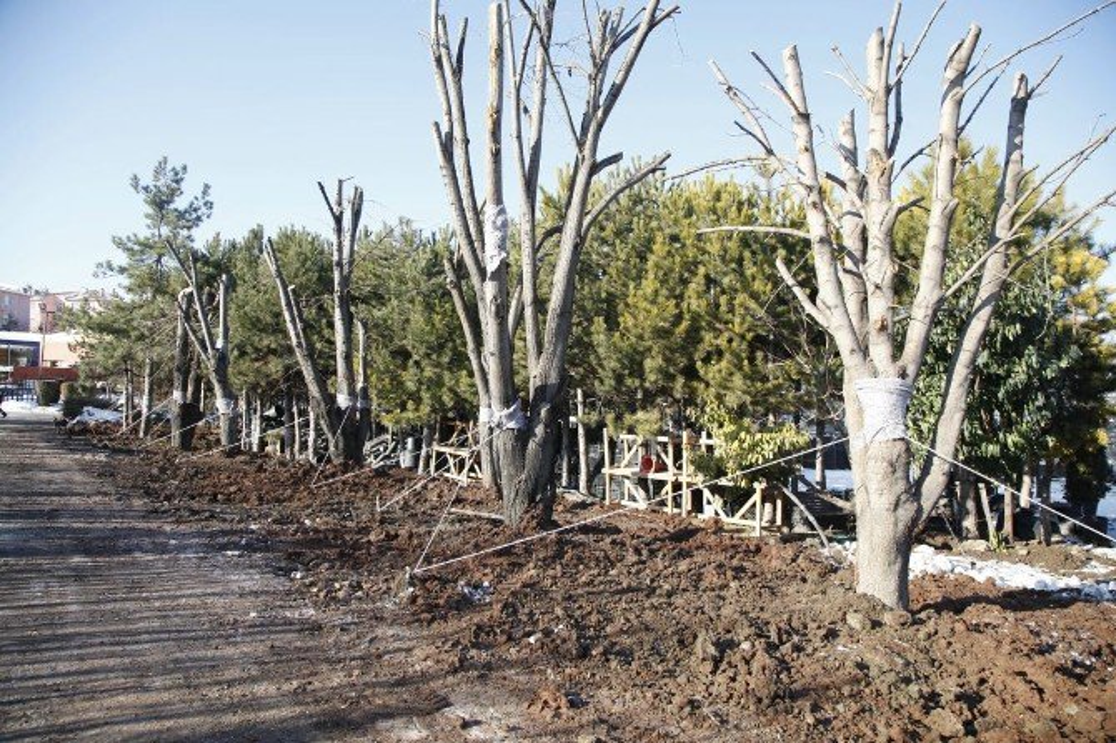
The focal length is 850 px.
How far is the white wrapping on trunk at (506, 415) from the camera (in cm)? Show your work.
Endpoints: (491, 416), (526, 416)
Physical size ≈ 34.2 cm
Size in the image = 526 - 491 = 35 px
Distance from the camera = focal length * physical size / size in the image = 850 * 34.2 / 35 = 830.6 cm
